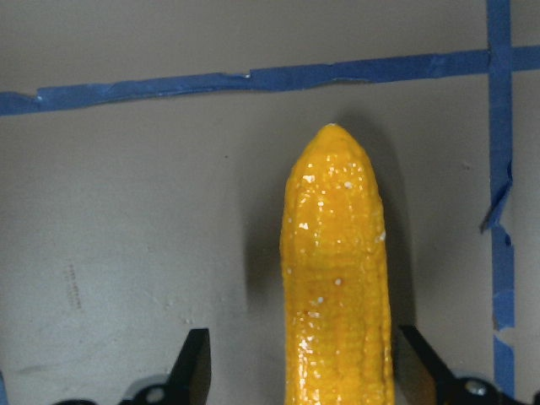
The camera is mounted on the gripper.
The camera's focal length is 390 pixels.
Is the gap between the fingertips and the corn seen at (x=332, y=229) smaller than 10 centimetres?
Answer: yes
